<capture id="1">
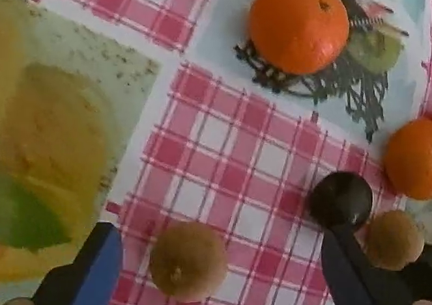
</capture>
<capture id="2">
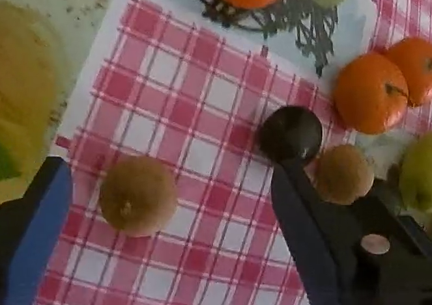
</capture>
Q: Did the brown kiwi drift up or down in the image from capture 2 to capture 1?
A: down
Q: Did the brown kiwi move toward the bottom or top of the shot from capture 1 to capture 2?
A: top
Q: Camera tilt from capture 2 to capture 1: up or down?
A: up
